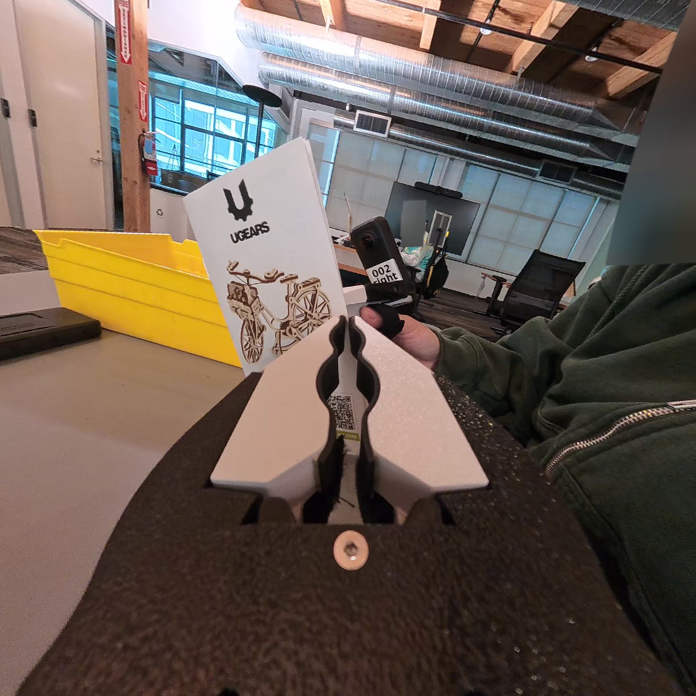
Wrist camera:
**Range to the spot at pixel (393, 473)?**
About 0.068 meters.

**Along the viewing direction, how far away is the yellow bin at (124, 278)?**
About 0.328 meters.

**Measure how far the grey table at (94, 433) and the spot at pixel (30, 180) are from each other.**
About 4.816 meters.

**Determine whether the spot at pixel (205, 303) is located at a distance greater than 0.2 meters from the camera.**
Yes.

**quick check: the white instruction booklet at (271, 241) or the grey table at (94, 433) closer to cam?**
The white instruction booklet.

